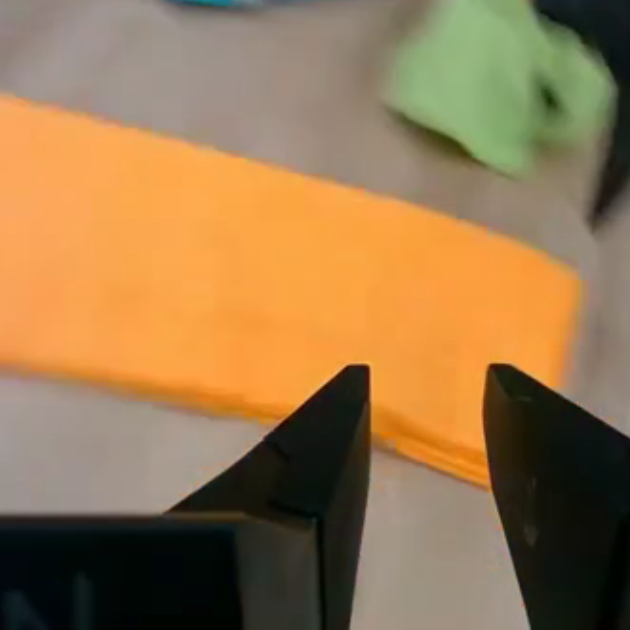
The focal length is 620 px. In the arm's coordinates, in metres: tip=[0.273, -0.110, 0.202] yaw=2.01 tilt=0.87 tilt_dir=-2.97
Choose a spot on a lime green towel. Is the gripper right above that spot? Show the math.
Lime green towel: at (503, 84)
Going straight down, the gripper lands at: (258, 533)
Gap right in the picture ≈ 0.140 m
Gap up in the picture ≈ 0.292 m
Picture right, in the arm's axes = (cos(yaw), sin(yaw)) = (cos(2.01), sin(2.01)) = (-0.425, 0.905)
Picture up, in the arm's axes = (-sin(yaw), cos(yaw)) = (-0.905, -0.425)
Move = gap right · picture right + gap up · picture up = 0.140 · (-0.425, 0.905) + 0.292 · (-0.905, -0.425) = (-0.324, 0.003) m
New position = tip + move = (0.273, -0.110) + (-0.324, 0.003) = (-0.051, -0.107) m
Length of the move = √((-0.324)² + 0.003²) = 0.324 m
Lined up (within 0.02 m)? 0.324 ≥ 0.02, so no
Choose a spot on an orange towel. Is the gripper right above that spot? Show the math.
Orange towel: at (67, 246)
Going straight down, the gripper lands at: (258, 533)
Gap right in the picture ≈ -0.112 m
Gap up in the picture ≈ 0.138 m
Picture right, in the arm's axes = (cos(yaw), sin(yaw)) = (cos(2.01), sin(2.01)) = (-0.425, 0.905)
Picture up, in the arm's axes = (-sin(yaw), cos(yaw)) = (-0.905, -0.425)
Move = gap right · picture right + gap up · picture up = -0.112 · (-0.425, 0.905) + 0.138 · (-0.905, -0.425) = (-0.077, -0.160) m
New position = tip + move = (0.273, -0.110) + (-0.077, -0.160) = (0.196, -0.270) m
Length of the move = √((-0.077)² + (-0.160)²) = 0.178 m
Lined up (within 0.02 m)? 0.178 ≥ 0.02, so no
